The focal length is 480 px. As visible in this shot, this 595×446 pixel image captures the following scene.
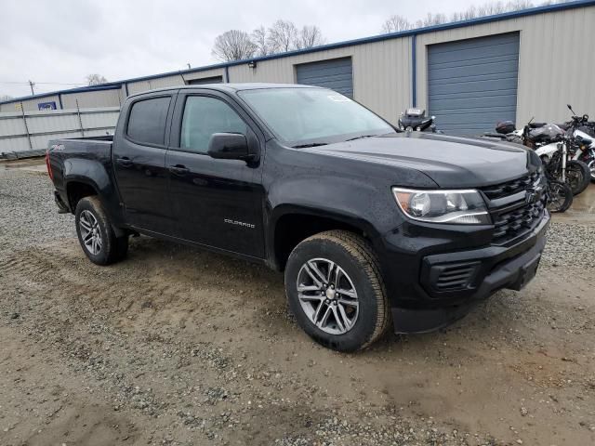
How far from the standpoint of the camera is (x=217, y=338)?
3.57 meters

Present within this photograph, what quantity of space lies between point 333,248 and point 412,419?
3.54ft

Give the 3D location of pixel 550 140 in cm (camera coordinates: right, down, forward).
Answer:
(419, -136, 790)

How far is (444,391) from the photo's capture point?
281cm

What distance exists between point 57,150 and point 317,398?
4.32 m

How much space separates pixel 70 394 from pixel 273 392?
1.27 meters

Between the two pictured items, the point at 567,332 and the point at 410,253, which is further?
the point at 567,332

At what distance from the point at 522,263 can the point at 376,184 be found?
105 cm

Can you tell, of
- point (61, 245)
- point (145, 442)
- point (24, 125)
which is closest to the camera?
point (145, 442)

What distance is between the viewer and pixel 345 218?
2.92 metres

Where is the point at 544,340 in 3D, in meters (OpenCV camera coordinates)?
(1.70, 0.81, 3.29)

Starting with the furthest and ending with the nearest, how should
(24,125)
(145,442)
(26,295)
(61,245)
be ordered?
(24,125) > (61,245) > (26,295) > (145,442)

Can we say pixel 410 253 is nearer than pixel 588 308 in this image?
Yes

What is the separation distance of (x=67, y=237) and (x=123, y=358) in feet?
13.3

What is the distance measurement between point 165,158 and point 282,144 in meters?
1.26

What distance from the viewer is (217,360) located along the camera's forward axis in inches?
128

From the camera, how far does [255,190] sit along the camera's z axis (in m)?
3.46

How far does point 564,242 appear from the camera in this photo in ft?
17.8

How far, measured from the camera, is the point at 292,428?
8.45 ft

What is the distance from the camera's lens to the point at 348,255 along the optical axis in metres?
2.95

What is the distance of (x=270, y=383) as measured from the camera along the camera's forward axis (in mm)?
2984

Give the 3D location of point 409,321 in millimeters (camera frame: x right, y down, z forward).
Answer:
(668, 585, 2846)
